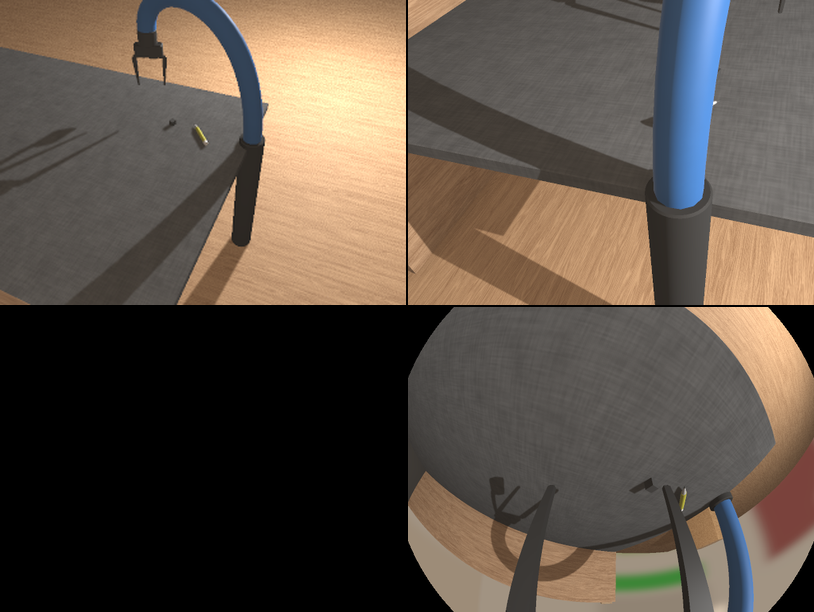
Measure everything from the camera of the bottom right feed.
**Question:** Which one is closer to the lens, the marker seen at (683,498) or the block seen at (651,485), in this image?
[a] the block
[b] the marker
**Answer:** [a] the block

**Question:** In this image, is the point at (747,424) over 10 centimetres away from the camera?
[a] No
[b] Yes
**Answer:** [b] Yes

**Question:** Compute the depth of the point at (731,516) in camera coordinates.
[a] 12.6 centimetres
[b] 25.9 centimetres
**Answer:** [b] 25.9 centimetres

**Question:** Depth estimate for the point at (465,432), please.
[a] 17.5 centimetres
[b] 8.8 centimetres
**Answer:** [a] 17.5 centimetres

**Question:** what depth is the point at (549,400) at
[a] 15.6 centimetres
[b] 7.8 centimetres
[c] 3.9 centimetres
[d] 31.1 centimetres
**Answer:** [a] 15.6 centimetres

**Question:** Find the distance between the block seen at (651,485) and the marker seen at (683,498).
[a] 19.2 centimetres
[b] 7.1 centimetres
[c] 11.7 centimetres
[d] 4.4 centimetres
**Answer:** [c] 11.7 centimetres

